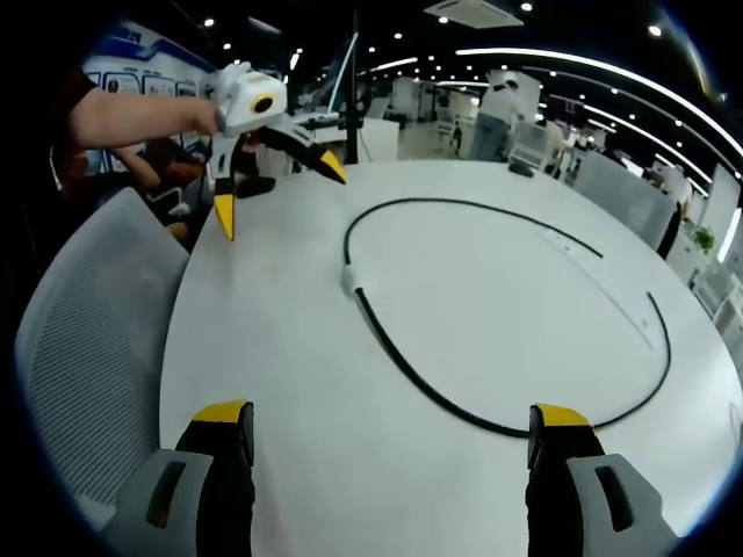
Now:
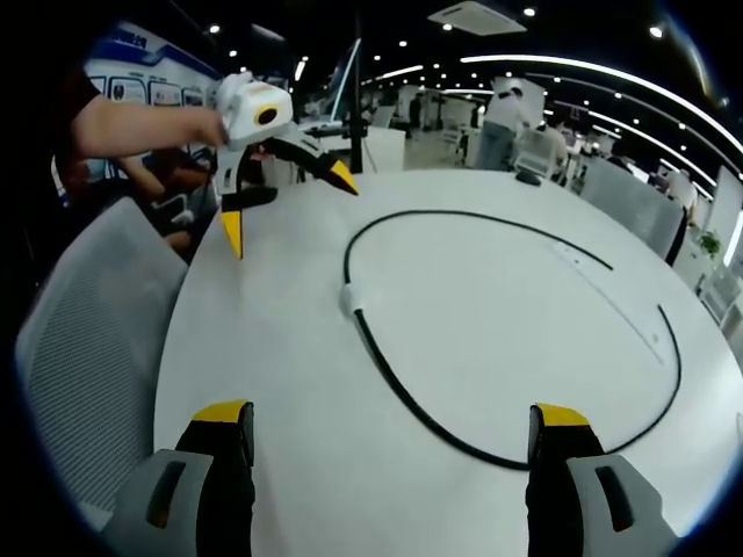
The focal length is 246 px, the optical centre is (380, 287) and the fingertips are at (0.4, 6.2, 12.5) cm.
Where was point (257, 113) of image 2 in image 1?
[254, 101]
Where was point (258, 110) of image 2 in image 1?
[255, 99]
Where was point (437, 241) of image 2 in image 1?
[432, 228]
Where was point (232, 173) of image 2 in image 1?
[226, 159]
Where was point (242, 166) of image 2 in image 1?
[235, 155]
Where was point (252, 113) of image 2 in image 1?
[249, 101]
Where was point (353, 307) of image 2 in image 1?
[354, 286]
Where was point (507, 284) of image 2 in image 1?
[500, 268]
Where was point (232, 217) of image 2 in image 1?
[225, 200]
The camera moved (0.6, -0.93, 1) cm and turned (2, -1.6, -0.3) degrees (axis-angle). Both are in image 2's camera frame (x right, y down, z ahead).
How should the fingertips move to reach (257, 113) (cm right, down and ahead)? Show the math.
Match in image 1: (254, 101)
Lens distortion: too large to triangulate
Estimated depth ≈ 17.3 cm
Right of the camera ≈ -12.1 cm
Down from the camera ≈ -17.2 cm
From the fingertips = (right, down, depth) - fingertips = (-12.1, -17.2, 17.3) - (0.4, 6.2, 12.5) = (-12.5, -23.4, 4.8) cm
Between the fingers? no
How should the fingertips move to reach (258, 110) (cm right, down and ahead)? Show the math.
Match in image 1: (255, 99)
Lens distortion: too large to triangulate
Estimated depth ≈ 17.2 cm
Right of the camera ≈ -12.0 cm
Down from the camera ≈ -17.4 cm
From the fingertips = (right, down, depth) - fingertips = (-12.0, -17.4, 17.2) - (0.4, 6.2, 12.5) = (-12.4, -23.6, 4.7) cm
Between the fingers? no
